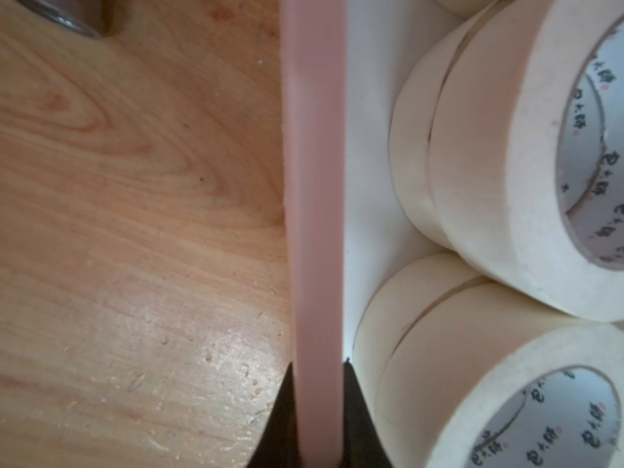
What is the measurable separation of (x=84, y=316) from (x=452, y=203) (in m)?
0.17

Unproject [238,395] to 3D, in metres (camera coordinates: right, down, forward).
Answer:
(-0.042, 0.087, 0.155)

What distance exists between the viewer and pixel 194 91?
0.386 feet

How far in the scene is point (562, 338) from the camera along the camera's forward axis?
0.300 ft

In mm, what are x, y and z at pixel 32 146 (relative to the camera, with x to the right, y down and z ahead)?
(-115, -34, 110)

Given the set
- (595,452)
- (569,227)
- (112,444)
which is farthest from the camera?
(112,444)

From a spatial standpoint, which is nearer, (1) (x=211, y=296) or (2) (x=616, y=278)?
(2) (x=616, y=278)

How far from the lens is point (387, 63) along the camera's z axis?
0.13 meters

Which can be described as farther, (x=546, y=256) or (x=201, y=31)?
(x=201, y=31)

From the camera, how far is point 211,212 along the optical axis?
0.428 feet

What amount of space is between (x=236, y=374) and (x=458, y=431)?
0.11 meters

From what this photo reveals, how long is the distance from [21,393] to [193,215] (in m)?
0.11

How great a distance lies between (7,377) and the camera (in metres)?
0.13

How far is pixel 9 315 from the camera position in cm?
12.1

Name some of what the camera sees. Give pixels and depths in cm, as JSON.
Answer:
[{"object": "stacks", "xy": [486, 182], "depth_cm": 8.2}]

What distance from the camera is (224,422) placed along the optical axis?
0.515 ft

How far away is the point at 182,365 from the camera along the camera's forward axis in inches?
5.67

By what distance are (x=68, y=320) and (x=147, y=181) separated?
72mm
